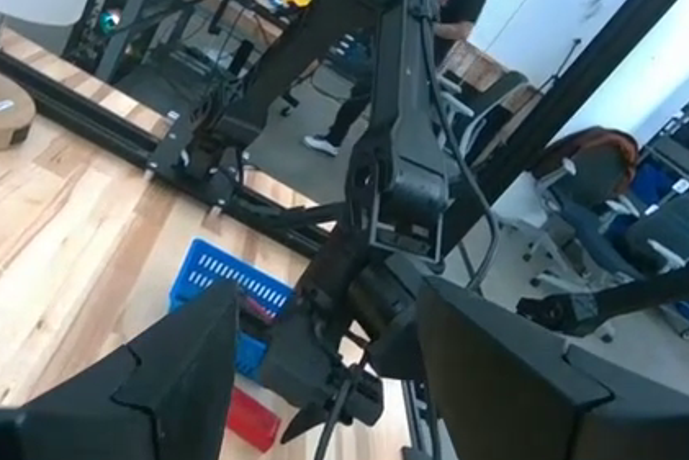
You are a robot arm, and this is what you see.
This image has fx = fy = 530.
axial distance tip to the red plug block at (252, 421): 11.9 inches
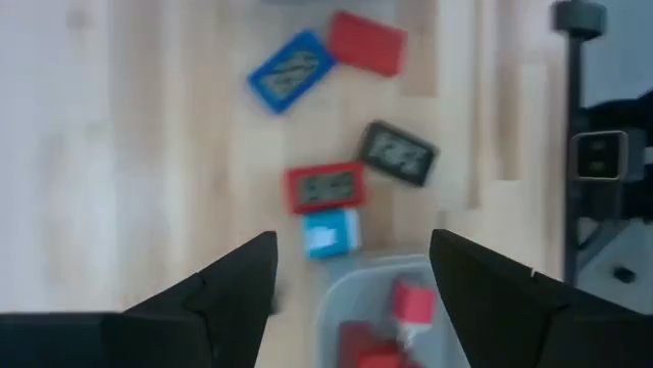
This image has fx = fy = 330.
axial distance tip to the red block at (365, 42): 7.5 inches
